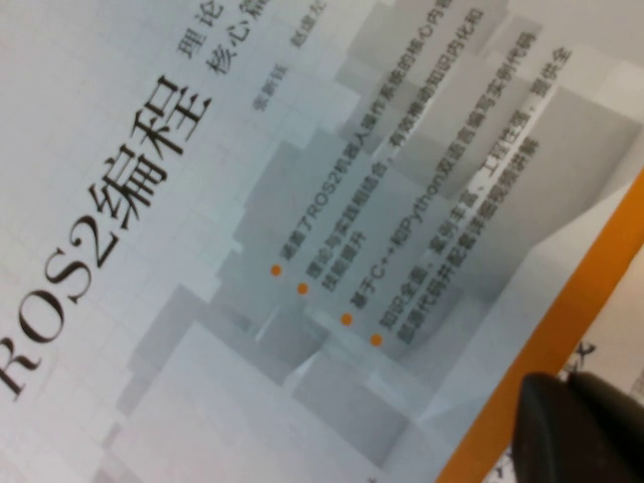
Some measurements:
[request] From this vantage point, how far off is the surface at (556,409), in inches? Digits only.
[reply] 3.9
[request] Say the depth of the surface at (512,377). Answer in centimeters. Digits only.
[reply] 13.7
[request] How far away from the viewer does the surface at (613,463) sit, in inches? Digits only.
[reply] 3.3
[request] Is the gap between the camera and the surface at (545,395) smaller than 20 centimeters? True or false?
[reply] True.
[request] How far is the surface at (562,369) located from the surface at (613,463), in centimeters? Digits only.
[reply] 6.8
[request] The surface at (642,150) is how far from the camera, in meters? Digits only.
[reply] 0.135
